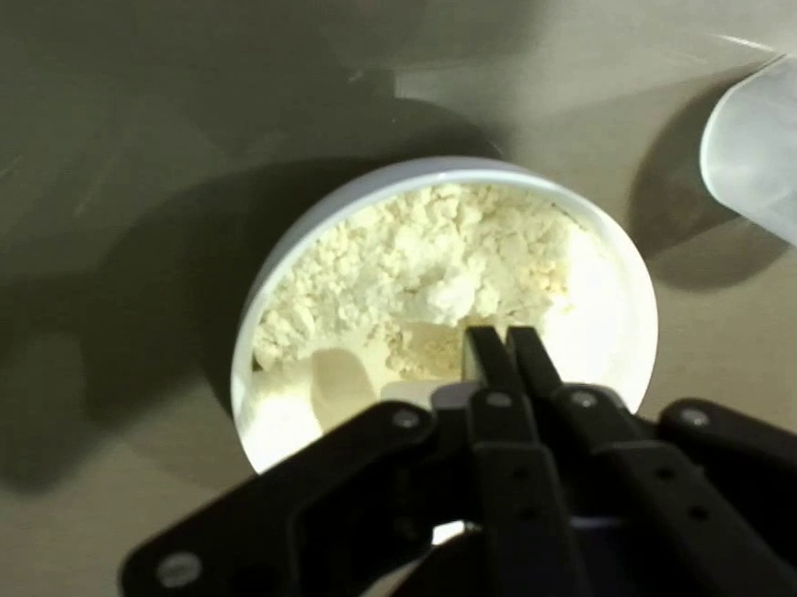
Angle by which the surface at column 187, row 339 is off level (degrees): 0°
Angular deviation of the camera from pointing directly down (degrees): 29°
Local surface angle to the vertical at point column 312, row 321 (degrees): 71°
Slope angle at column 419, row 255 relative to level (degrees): 28°
